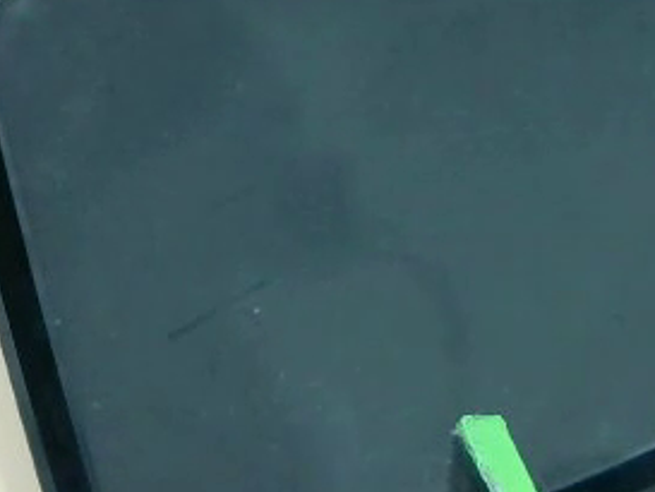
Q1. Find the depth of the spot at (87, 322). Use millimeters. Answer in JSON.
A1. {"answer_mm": 274}

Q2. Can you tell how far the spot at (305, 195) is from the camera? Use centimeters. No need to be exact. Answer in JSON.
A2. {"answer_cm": 29}

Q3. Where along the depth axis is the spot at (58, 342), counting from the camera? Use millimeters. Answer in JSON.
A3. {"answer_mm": 272}

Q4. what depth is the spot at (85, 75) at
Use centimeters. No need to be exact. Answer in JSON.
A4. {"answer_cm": 28}

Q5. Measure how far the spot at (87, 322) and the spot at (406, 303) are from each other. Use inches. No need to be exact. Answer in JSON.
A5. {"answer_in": 4}

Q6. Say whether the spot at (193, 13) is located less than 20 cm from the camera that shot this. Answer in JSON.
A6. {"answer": false}

